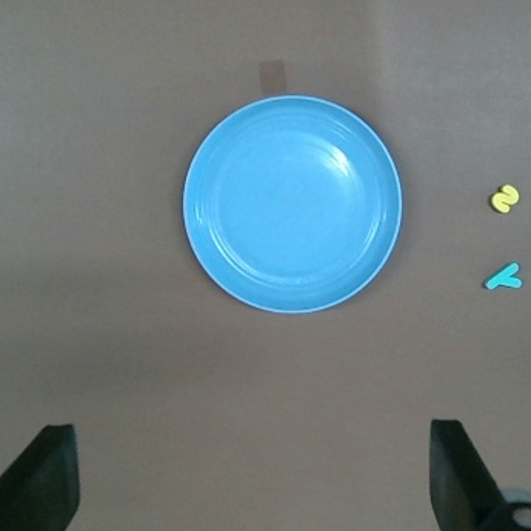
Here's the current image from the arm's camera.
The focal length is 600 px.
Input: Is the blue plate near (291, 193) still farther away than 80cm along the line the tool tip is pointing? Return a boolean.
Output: False
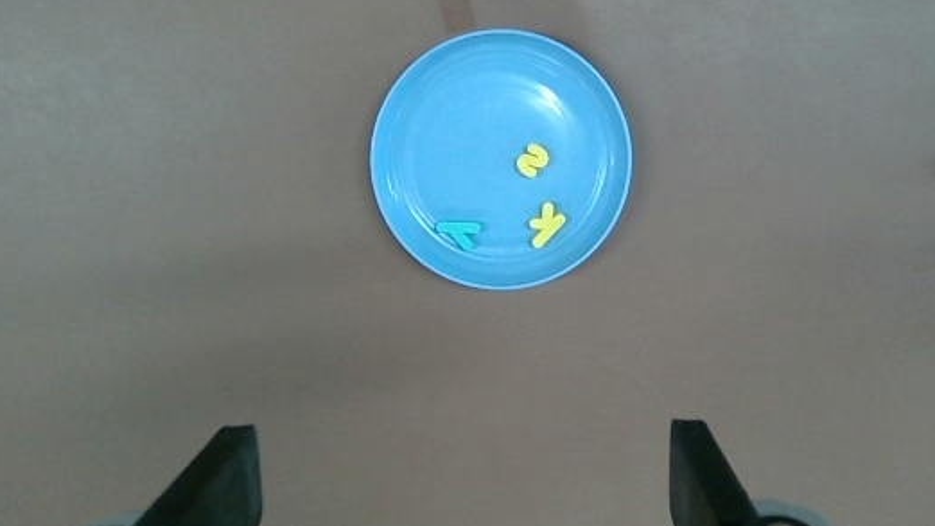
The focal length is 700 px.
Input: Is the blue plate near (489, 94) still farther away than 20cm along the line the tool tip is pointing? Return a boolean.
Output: True
